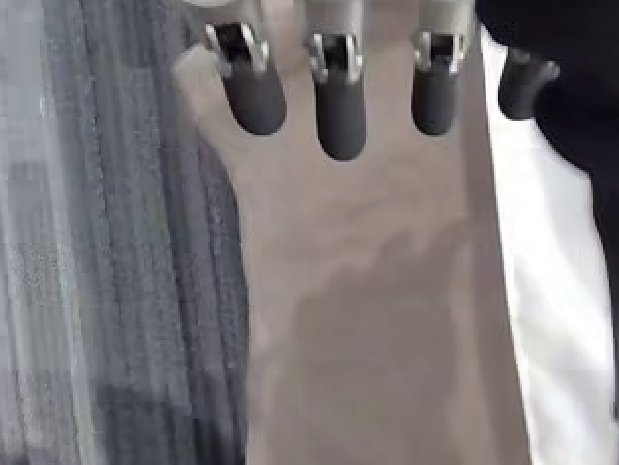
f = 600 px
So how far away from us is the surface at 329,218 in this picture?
approx. 26.9 cm
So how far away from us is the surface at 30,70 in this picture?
approx. 57.1 cm
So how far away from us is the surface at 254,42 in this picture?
approx. 13.8 cm
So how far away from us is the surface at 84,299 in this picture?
approx. 58.2 cm
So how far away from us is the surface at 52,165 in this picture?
approx. 57.6 cm
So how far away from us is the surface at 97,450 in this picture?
approx. 58.0 cm
